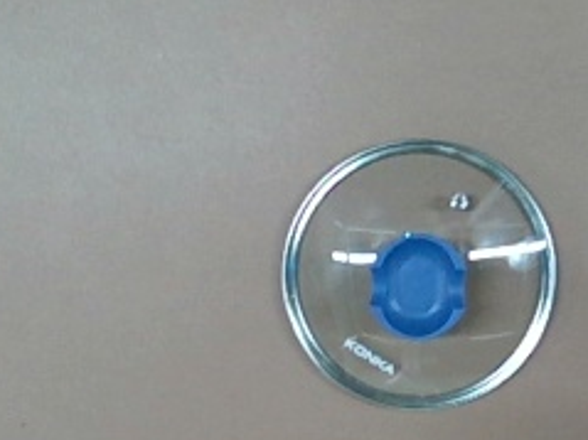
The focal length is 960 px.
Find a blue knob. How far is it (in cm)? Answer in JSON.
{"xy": [419, 274], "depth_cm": 55.5}
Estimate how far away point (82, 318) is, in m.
0.621
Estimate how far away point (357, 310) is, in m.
0.613
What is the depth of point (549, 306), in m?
0.607
